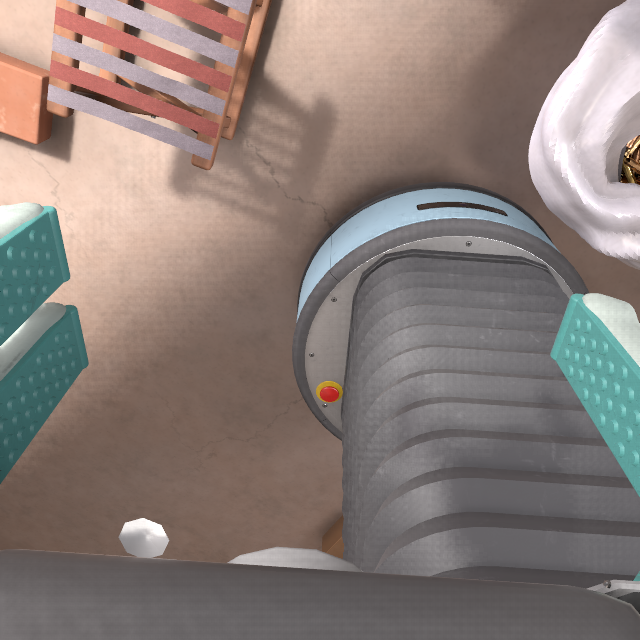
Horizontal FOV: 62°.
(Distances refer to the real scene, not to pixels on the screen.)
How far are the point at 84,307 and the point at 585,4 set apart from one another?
3.523 ft

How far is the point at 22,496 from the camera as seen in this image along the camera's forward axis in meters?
1.479

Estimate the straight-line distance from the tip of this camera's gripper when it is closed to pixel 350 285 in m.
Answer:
0.691

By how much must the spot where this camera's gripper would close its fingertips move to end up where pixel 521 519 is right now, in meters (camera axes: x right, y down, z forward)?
(0.151, 0.152, 0.265)

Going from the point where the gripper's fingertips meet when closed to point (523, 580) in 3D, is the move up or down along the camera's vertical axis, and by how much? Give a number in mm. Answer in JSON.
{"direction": "down", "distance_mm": 175}

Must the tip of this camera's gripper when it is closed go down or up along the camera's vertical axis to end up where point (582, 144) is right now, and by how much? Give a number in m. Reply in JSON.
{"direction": "up", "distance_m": 0.206}

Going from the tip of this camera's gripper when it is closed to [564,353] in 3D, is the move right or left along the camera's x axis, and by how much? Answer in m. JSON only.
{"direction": "right", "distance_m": 0.059}

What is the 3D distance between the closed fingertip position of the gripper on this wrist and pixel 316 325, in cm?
72.9

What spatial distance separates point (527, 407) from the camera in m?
0.496

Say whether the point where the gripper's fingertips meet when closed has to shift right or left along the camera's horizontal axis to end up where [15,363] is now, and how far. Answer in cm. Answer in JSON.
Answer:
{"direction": "left", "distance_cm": 6.4}

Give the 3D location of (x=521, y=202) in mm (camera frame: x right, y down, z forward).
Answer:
(374, -218, 991)

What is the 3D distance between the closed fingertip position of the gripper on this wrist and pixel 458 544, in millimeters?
310

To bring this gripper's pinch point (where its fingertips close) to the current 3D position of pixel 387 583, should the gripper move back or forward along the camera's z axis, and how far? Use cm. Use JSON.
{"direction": "back", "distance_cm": 11.0}

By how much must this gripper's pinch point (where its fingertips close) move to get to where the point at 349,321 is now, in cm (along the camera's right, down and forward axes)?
(4.8, 0.6, 72.2)

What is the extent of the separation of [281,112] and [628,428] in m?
0.911

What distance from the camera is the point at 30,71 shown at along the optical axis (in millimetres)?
858

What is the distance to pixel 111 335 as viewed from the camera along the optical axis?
1181mm

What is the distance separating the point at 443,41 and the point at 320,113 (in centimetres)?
22.6

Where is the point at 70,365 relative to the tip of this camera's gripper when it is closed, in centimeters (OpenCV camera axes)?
(-6.2, 1.5, 0.1)

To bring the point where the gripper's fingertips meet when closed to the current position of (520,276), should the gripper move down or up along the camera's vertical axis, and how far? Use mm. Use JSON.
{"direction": "up", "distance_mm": 58}
